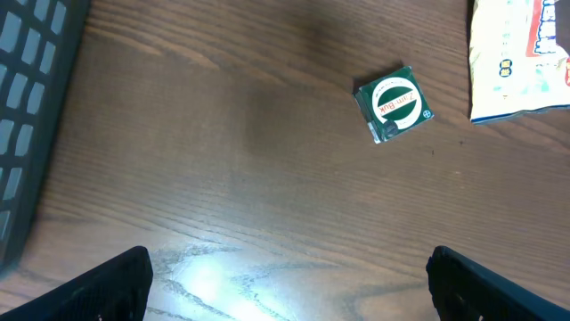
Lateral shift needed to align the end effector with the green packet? 0.112 metres to the right, approximately.
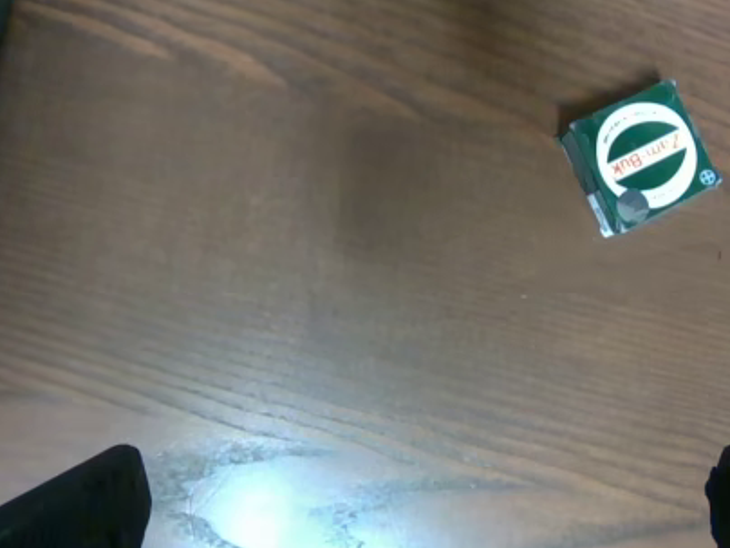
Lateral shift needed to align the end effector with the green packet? 0.114 metres to the right, approximately.
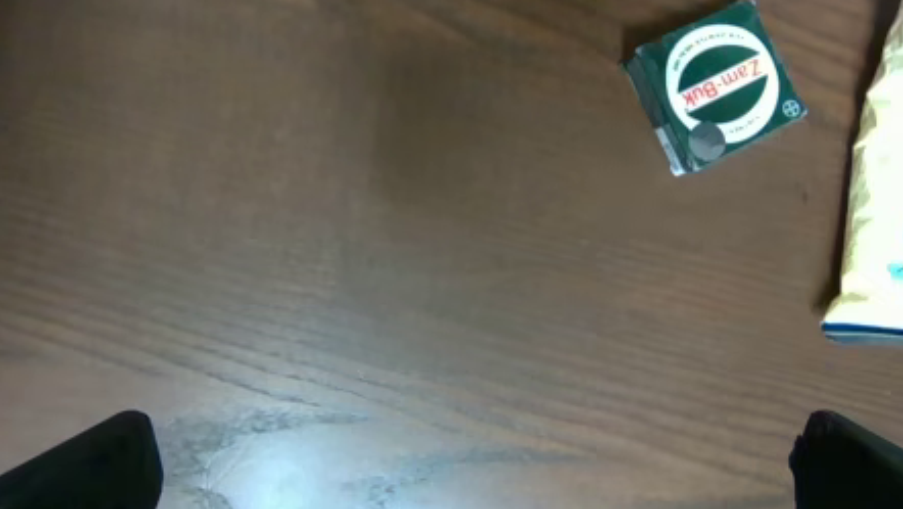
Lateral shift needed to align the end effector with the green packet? 0.109 metres to the right, approximately.
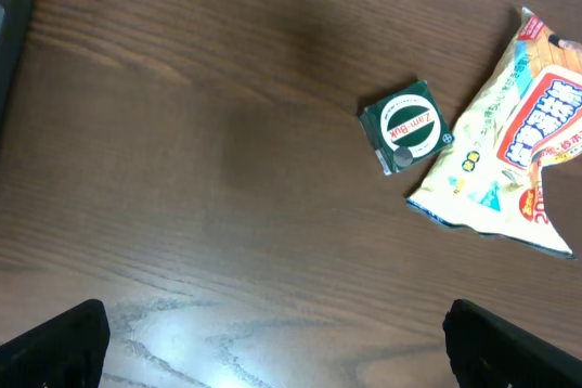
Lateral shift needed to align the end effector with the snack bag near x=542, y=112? 0.219 metres to the right, approximately.
